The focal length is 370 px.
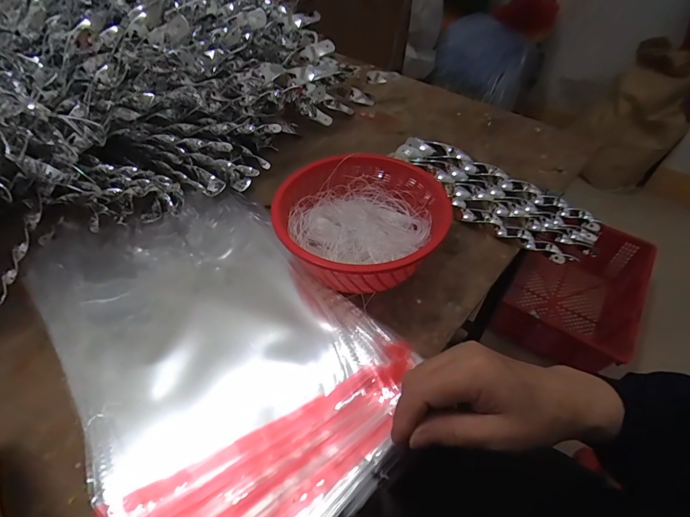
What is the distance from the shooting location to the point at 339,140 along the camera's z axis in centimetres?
61.3

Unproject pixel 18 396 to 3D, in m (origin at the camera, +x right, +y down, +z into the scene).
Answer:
(-0.285, 0.121, 0.328)

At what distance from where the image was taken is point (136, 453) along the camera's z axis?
11.43 inches

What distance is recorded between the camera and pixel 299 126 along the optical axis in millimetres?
623

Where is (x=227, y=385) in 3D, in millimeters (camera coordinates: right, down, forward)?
(-106, 115, 338)

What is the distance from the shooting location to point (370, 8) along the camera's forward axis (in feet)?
3.331

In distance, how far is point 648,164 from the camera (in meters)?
1.600

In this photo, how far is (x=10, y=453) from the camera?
0.300 metres

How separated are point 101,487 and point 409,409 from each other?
0.228 meters

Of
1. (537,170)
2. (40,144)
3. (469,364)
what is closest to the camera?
(469,364)

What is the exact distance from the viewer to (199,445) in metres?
0.301

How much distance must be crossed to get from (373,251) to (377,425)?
0.571ft

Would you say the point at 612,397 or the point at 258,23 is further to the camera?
the point at 258,23

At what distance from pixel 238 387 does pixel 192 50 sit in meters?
0.393

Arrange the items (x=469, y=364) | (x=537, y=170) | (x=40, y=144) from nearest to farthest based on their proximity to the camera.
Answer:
(x=469, y=364)
(x=40, y=144)
(x=537, y=170)

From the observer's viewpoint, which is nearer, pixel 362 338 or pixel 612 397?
pixel 612 397

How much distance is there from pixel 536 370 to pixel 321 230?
0.827 feet

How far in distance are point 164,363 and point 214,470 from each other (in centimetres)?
11.2

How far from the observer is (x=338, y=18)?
1.107 meters

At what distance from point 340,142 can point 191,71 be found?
0.774 ft

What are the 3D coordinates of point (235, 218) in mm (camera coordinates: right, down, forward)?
(-144, -53, 491)

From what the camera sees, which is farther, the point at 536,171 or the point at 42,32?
the point at 536,171

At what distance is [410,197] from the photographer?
1.466 ft
